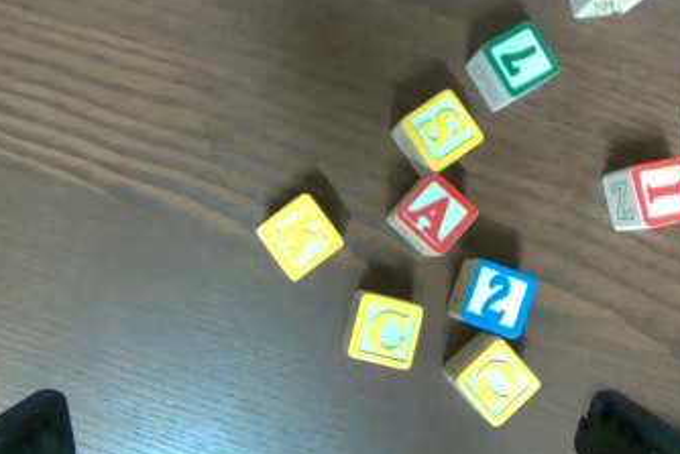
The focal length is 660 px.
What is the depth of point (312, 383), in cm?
32.8
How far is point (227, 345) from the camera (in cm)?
32.8
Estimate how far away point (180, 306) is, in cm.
32.8
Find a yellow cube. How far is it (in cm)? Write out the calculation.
Pixel: (300, 235)
Edge pixels: (273, 257), (326, 216)
Span in pixels = √((326 - 273)² + (257 - 216)²) = 67 px
Real span ≈ 3.1 cm
Depth = focal length · real span / span in pixels = 660 · 3.1 / 67 = 30.5 cm
